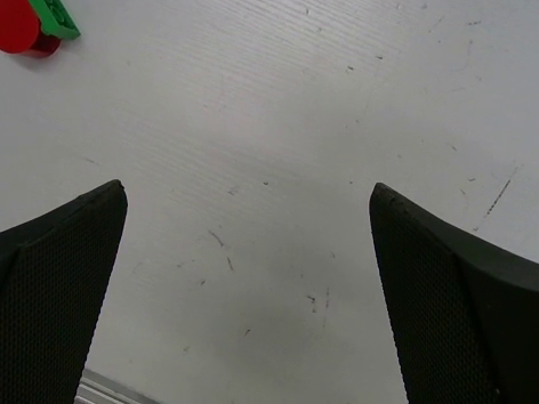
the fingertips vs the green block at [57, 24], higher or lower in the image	lower
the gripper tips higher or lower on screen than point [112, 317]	higher
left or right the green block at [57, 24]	left
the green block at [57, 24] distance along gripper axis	176 millimetres
